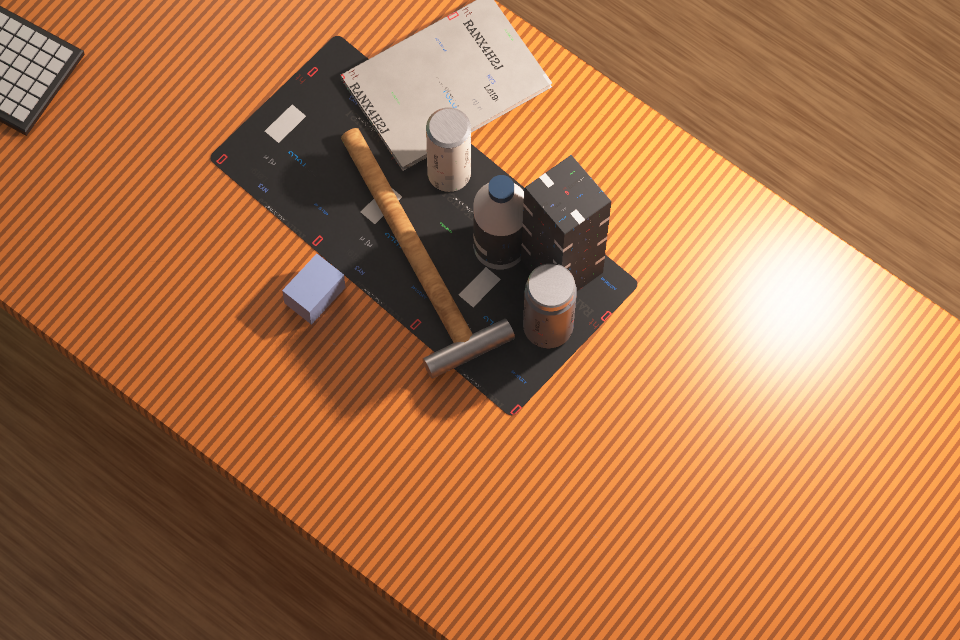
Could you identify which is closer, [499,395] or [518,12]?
[499,395]

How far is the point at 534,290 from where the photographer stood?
3142mm

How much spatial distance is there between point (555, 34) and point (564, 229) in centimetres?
110.0

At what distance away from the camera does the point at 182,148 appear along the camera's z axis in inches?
132.02

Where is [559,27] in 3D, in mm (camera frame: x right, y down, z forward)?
(120, -442, 4135)

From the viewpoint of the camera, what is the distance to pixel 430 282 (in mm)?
3261

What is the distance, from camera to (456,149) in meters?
3.218

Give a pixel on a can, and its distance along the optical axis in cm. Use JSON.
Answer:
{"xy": [448, 149], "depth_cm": 321.4}

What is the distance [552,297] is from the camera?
10.299ft

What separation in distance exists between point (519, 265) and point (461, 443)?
0.237 m

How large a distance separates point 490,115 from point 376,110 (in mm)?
140

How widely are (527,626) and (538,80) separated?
69.1 centimetres

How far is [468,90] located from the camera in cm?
336.9

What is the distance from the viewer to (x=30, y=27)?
3398mm

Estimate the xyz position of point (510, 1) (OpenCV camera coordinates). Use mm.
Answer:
(46, -484, 4151)

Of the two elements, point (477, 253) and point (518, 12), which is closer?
point (477, 253)

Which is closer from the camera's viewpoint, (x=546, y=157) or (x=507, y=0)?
(x=546, y=157)

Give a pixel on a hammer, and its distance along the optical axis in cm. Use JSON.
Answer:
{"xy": [425, 270], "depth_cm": 326.6}

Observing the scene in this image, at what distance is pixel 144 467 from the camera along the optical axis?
387.6 cm
